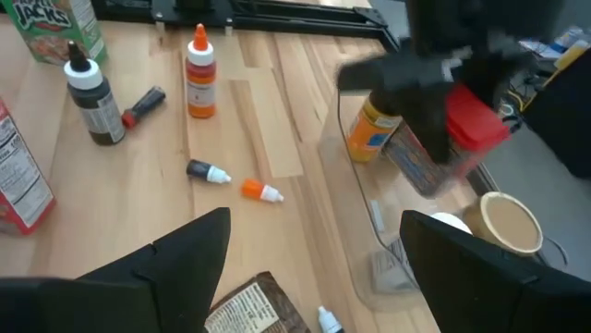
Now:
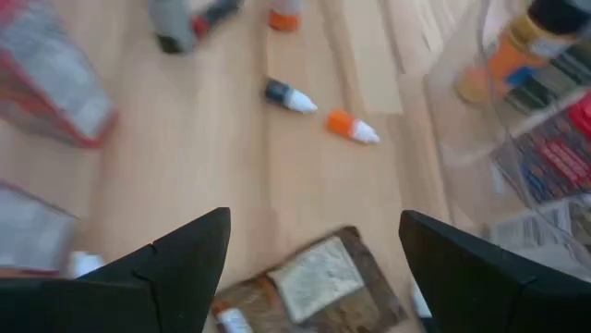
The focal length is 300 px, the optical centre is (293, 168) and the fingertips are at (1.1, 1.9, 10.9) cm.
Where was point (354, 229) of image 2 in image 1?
[269, 274]
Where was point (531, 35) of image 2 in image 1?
[374, 114]
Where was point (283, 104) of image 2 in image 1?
[204, 178]
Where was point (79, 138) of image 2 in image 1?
[19, 226]
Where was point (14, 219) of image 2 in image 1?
out of view
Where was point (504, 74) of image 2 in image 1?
[366, 140]
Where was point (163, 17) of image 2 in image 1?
[97, 117]
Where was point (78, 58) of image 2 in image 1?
[27, 157]
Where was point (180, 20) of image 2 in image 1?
[112, 118]
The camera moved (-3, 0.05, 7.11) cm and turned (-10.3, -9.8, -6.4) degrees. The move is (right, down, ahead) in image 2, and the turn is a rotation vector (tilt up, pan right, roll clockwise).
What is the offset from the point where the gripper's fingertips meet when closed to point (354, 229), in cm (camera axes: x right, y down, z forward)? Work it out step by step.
In image 1: (269, 274)
Lens distortion: small
Corrected for the turn = (269, 274) rotated by (10.3, 9.8, 6.4) degrees = (312, 216)
Shift in x = 312 − 354 = -42 px
Pixels from centre = 312 − 293 = 19 px
Depth = (focal length × move right − pixels from centre × move ahead) ÷ shift = (300 × (-3) − 19 × 7.11) ÷ (-42) = (-900 − 135.09) ÷ (-42) = -1035.09 ÷ (-42) = 24.6 cm
Right of the camera = (x − centre x) × depth ÷ focal length = (354 − 293) × 24.6 ÷ 300 = 5.0 cm
Down from the camera = (y − centre y) × depth ÷ focal length = (229 − 168) × 24.6 ÷ 300 = 5.0 cm
From the fingertips = (right, down, depth) − fingertips = (5.0, 5.0, 24.6) − (1.1, 1.9, 10.9) = (3.9, 3.1, 13.7) cm
Is that point where the fingertips would close? no
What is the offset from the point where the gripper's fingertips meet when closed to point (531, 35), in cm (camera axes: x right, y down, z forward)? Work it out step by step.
In image 1: (374, 114)
Lens distortion: small
Corrected for the turn = (374, 114) rotated by (10.3, 9.8, 6.4) degrees = (448, 64)
Shift in x = 448 − 531 = -83 px
Pixels from centre = 448 − 293 = 155 px
Depth = (focal length × move right − pixels from centre × move ahead) ÷ shift = (300 × (-3) − 155 × 7.11) ÷ (-83) = (-900 − 1102.05) ÷ (-83) = -2002.05 ÷ (-83) = 24.1 cm
Right of the camera ≈ 19.4 cm
Down from the camera ≈ -10.8 cm
From the fingertips = (right, down, depth) − fingertips = (19.4, -10.8, 24.1) − (1.1, 1.9, 10.9) = (18.3, -12.7, 13.2) cm
Is that point where the fingertips would close? no
